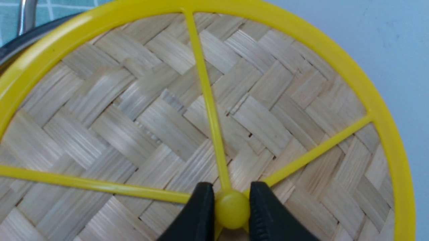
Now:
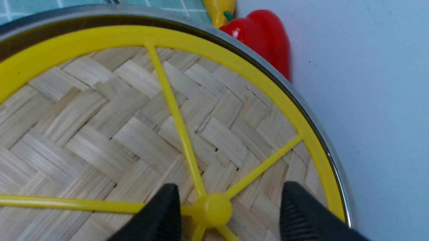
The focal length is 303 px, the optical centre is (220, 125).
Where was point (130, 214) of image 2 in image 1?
on the gripper
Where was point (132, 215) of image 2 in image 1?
on the gripper
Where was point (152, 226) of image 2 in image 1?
on the gripper
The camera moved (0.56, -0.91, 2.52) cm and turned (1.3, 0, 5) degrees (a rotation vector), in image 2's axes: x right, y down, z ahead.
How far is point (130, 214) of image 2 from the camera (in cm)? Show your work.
Same point in image 1: it moves with the camera, so can't triangulate
Depth by eye ~ 9.1 cm
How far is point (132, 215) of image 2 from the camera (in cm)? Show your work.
Same point in image 1: it moves with the camera, so can't triangulate
Depth by eye ~ 9.0 cm
